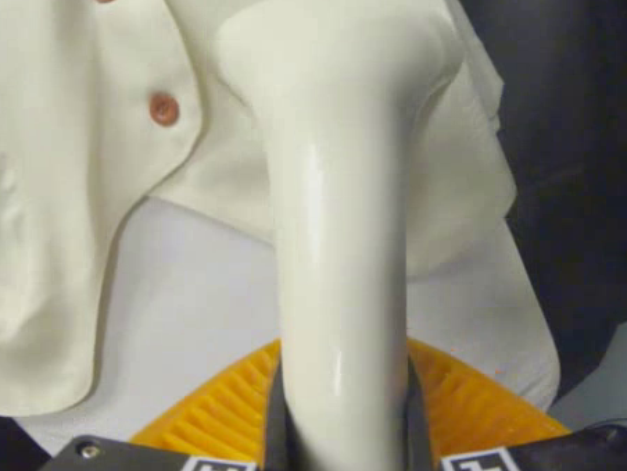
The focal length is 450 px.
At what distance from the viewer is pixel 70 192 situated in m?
0.206

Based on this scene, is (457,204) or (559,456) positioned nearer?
(559,456)

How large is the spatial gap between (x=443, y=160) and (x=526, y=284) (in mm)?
90

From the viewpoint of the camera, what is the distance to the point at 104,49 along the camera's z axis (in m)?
0.186

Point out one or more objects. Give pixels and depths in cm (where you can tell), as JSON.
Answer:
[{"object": "cream button-up shirt", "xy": [63, 57], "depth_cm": 18.4}, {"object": "cream garment steamer", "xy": [340, 238]}]

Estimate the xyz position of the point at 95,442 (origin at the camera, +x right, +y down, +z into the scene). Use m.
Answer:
(-0.045, 0.051, 0.078)

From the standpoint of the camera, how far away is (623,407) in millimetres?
844

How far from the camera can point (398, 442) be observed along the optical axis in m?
0.106

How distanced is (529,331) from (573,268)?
637 millimetres

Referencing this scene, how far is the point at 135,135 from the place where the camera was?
0.658 ft

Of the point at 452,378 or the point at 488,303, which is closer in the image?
the point at 452,378

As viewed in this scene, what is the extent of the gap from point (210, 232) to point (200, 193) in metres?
0.022

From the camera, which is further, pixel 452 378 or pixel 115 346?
pixel 115 346

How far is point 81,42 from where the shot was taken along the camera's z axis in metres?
0.183

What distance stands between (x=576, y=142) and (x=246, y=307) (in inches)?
24.52

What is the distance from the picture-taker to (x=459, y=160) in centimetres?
20.5

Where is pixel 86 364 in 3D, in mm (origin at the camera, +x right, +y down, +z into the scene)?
(-127, 89, 227)

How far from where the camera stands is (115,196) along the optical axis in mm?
212
